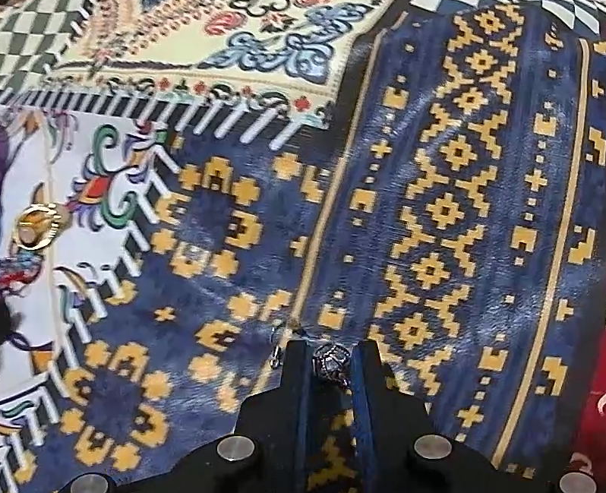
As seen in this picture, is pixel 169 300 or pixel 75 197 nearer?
pixel 169 300

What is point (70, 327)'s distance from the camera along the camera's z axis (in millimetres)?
148

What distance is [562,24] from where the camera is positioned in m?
0.135

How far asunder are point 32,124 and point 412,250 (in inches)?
7.69

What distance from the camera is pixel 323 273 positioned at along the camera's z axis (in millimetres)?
141

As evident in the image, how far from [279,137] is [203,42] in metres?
0.059

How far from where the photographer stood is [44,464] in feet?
0.409

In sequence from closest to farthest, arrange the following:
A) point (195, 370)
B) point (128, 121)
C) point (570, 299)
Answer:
point (570, 299), point (195, 370), point (128, 121)

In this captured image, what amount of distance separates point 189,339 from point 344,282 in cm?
5.1

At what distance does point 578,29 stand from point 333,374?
0.475ft

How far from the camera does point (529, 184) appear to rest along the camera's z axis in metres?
0.126

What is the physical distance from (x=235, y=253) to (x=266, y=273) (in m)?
0.013

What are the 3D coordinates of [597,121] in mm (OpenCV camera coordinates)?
(91, -39, 121)

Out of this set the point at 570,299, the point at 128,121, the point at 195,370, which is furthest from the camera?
the point at 128,121

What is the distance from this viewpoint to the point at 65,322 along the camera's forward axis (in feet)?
0.489

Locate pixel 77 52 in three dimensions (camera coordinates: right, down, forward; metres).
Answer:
(-0.116, -0.098, 0.205)

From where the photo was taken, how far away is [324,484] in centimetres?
11.4

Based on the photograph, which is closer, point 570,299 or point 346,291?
point 570,299

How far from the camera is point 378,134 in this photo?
14.3 cm

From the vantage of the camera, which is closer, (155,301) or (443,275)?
(443,275)

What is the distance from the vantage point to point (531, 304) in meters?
0.118

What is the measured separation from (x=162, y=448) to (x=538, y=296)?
0.377 feet

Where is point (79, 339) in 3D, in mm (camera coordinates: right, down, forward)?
(-76, 32, 144)
